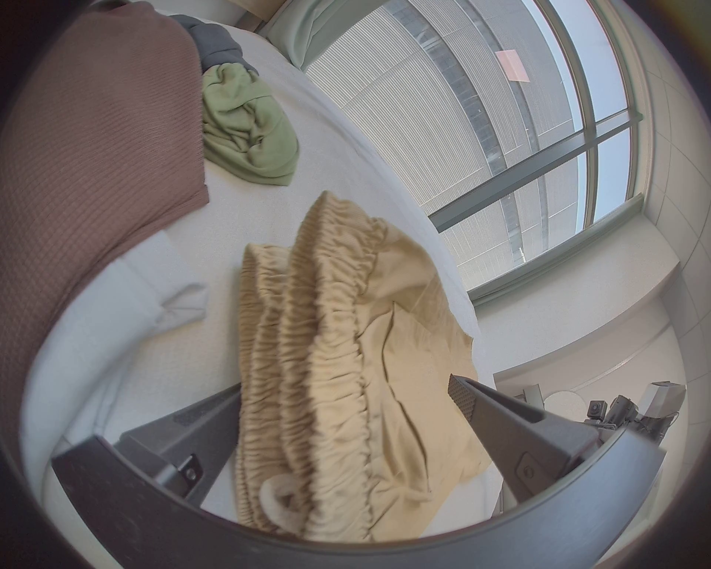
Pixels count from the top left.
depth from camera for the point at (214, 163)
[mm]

99 millimeters

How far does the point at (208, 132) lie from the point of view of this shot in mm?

87 millimeters

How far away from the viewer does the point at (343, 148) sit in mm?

332 millimeters

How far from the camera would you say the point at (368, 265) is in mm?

83 millimeters

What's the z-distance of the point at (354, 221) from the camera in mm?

77 millimeters

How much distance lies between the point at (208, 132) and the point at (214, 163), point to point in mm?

24 millimeters

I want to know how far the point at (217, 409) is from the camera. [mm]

48 millimeters

